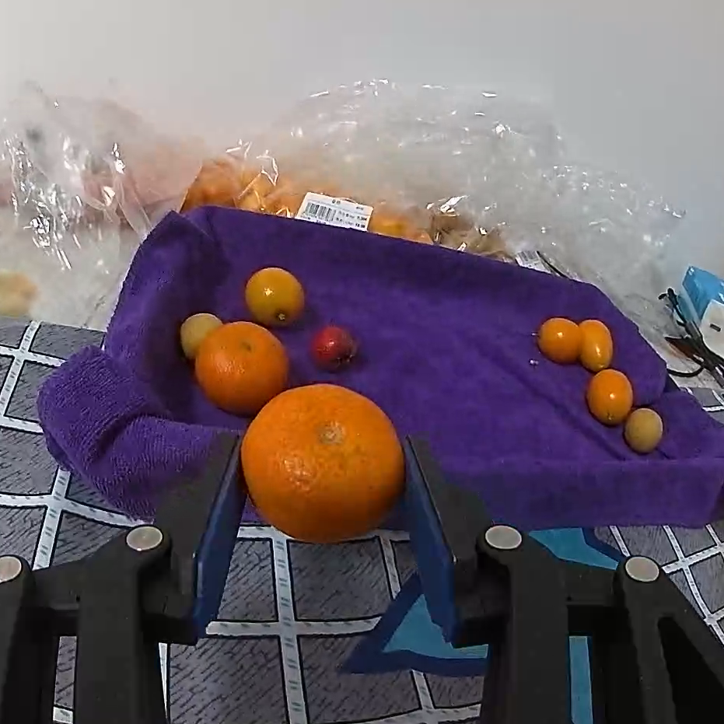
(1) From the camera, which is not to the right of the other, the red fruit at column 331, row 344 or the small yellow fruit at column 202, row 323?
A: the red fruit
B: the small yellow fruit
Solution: B
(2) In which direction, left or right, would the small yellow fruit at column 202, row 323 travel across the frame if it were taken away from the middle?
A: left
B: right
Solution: A
